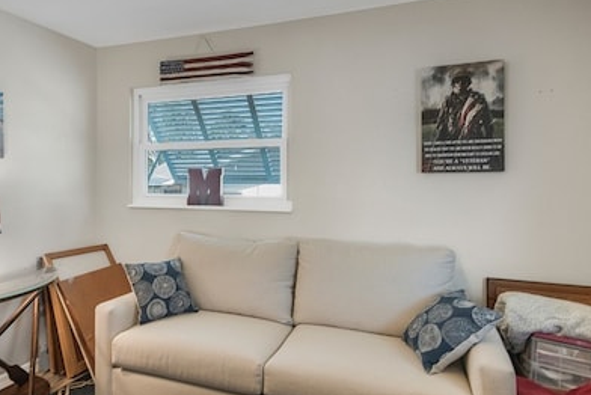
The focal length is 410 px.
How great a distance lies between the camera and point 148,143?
10.5ft

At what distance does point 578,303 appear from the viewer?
2316 millimetres

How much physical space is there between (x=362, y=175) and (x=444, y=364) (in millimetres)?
1206

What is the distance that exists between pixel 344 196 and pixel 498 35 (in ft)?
4.11

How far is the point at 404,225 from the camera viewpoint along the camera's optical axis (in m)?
2.69

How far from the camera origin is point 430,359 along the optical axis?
1.97 meters

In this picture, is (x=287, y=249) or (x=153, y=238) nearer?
(x=287, y=249)

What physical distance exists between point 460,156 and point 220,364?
1.78 metres

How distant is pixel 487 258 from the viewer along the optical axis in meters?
2.59

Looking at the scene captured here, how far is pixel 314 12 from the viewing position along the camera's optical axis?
2732 mm

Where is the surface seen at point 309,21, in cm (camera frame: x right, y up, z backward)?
(7, 118, -280)

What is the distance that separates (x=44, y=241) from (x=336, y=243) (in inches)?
80.6

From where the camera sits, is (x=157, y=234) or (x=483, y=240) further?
(x=157, y=234)

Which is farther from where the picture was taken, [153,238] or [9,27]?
[153,238]

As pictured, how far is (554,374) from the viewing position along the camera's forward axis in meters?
2.11

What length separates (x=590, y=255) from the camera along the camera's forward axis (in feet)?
8.10

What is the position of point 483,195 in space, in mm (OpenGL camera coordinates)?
(1051, 14, -2588)

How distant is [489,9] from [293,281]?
1946 millimetres

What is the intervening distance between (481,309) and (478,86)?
1251 millimetres

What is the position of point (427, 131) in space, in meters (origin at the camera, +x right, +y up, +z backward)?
(0.76, 0.39, -2.62)

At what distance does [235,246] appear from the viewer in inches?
106
